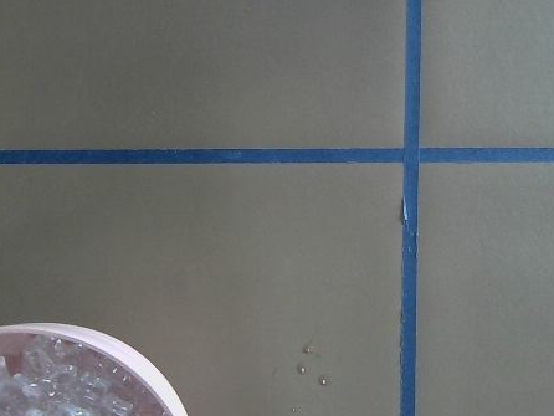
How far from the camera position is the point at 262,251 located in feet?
1.315

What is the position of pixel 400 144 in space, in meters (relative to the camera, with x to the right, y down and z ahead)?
(0.085, -0.044, 0.395)

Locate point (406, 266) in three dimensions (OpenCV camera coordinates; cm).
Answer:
(9.0, 4.0, 40.0)

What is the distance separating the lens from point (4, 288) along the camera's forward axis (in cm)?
40.4

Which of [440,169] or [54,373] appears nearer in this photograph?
[54,373]

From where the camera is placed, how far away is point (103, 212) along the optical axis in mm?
400

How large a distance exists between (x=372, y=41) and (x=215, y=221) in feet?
0.537

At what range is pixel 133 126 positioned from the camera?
0.396 m

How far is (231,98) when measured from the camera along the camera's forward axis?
1.293 feet

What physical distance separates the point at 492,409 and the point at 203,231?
0.774 feet

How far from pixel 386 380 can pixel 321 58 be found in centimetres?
22.8

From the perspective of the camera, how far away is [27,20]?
15.46 inches

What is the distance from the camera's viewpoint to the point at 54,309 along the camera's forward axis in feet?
1.328

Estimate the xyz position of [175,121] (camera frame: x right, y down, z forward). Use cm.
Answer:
(-7.0, -6.0, 39.6)

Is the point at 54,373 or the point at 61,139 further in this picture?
the point at 61,139

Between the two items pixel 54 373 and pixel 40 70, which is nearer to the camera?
pixel 54 373

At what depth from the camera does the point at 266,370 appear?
1.331 ft

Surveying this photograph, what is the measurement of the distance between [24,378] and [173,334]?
9.9 cm

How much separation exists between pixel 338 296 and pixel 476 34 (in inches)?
7.95

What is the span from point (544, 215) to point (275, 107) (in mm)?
199

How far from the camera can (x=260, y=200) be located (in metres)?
0.399
